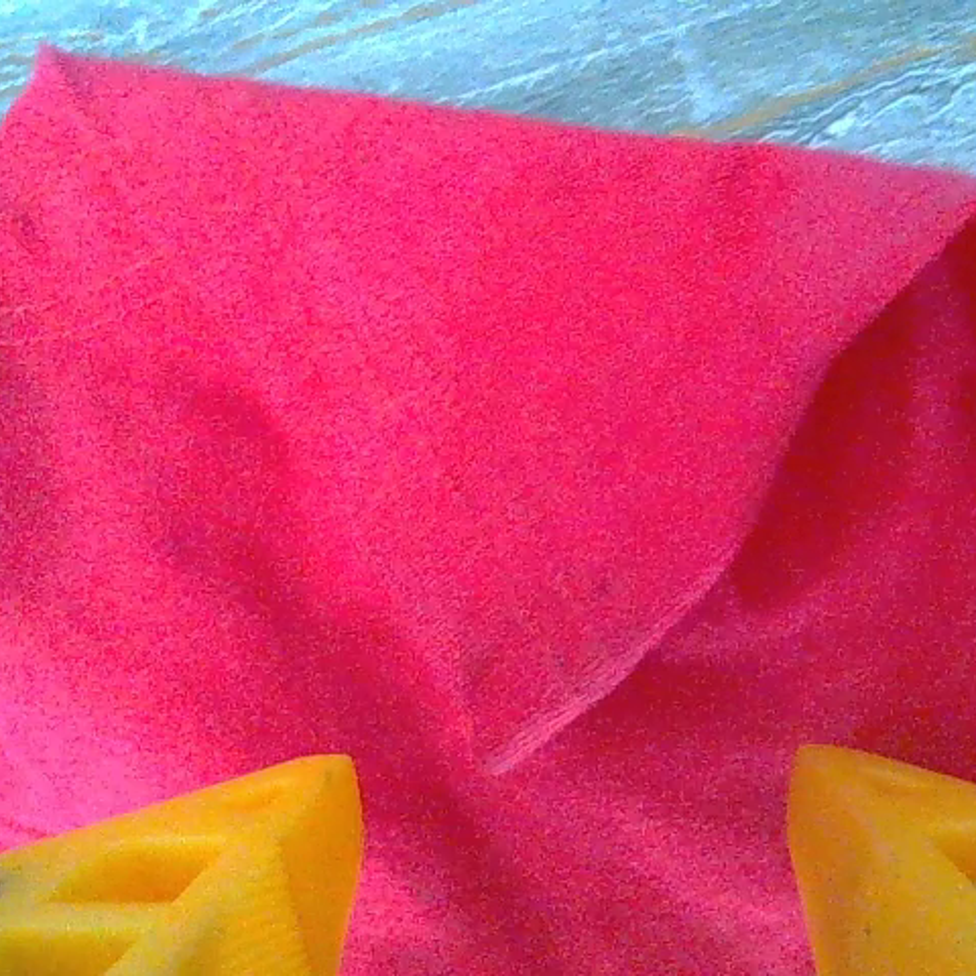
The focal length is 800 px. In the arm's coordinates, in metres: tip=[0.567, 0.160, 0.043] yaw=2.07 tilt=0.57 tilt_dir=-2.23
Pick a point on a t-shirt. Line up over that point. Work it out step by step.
T-shirt: at (584, 509)
Going straight down, the gripper lands at: (604, 754)
Error right in the image ≈ -0.001 m
Error up in the image ≈ 0.034 m
Image right, in the arm's axes = (cos(yaw), sin(yaw)) = (cos(2.07), sin(2.07)) = (-0.479, 0.878)
Image up, in the arm's axes = (-sin(yaw), cos(yaw)) = (-0.878, -0.479)
Move = error right * image right + error up * image up = -0.001 * (-0.479, 0.878) + 0.034 * (-0.878, -0.479) = (-0.029, -0.017) m
Goal = tip + move = (0.567, 0.160) + (-0.029, -0.017) = (0.538, 0.143) m
Distance to move = sqrt((-0.029)^2 + (-0.017)^2) = 0.034 m
Lined up before moving (within 0.02 m)? 0.034 >= 0.02, so no
